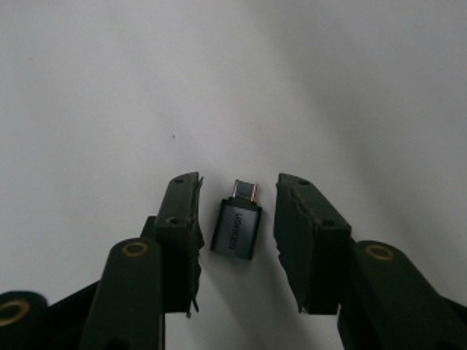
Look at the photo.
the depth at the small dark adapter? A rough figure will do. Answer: 11 cm
